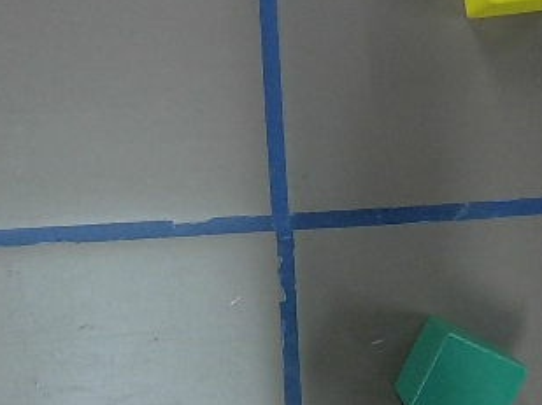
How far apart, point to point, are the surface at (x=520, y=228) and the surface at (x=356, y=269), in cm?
9.8 cm
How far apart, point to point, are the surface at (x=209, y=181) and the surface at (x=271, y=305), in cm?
8.1 cm
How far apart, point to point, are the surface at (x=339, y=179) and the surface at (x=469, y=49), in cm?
10.2 cm
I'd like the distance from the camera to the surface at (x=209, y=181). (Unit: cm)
46.8 cm
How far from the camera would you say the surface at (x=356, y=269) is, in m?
0.473 m
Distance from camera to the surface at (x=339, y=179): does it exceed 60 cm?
Nope
